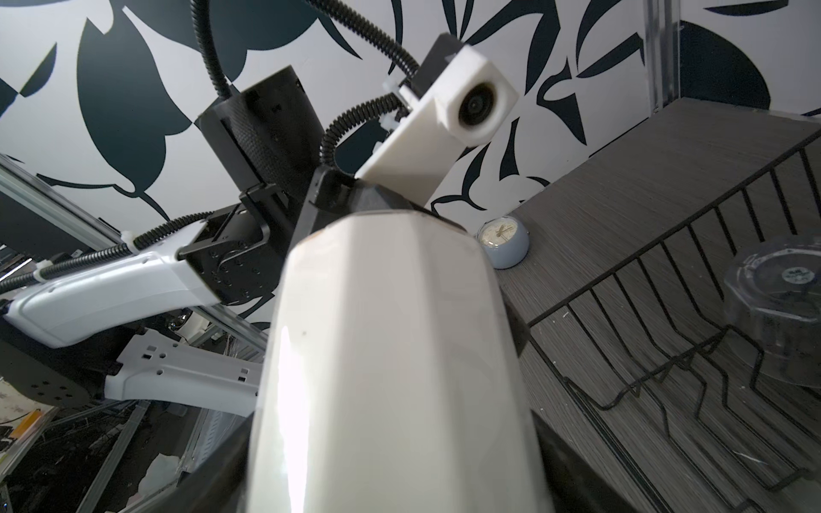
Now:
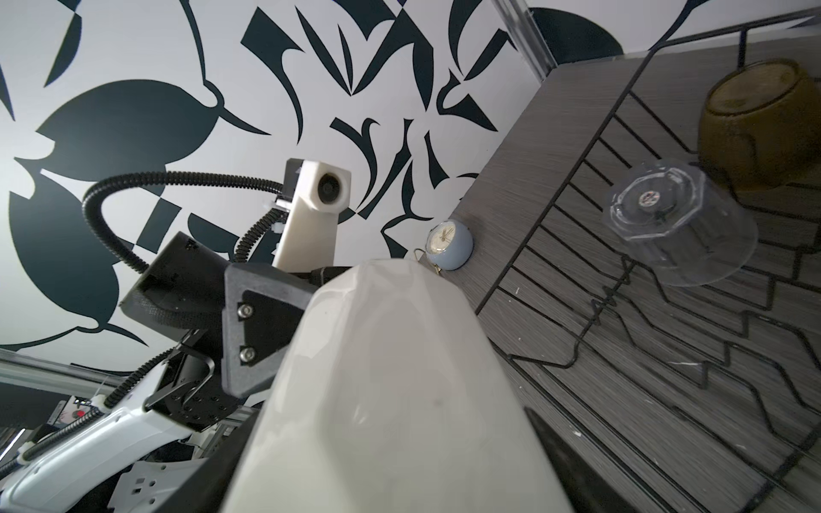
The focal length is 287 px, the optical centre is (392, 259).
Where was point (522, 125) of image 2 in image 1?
[621, 148]
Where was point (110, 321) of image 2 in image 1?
[147, 190]
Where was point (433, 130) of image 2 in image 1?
[523, 118]
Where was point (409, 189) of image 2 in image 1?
[475, 171]
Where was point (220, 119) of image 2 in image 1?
[317, 22]
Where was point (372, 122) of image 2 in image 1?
hidden
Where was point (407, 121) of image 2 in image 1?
hidden
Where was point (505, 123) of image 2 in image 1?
[598, 139]
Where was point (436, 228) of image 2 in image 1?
[494, 222]
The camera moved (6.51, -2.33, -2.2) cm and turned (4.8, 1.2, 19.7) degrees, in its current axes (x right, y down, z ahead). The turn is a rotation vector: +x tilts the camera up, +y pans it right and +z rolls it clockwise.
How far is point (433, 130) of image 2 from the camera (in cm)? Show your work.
Match in image 1: (523, 118)
Lens distortion: small, but non-square pixels can throw off triangulation
Depth by eye ≈ 61.4 cm
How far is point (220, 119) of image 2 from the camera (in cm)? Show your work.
Match in image 1: (317, 22)
Lens distortion: small, but non-square pixels can throw off triangulation
Depth by eye ≈ 48.2 cm
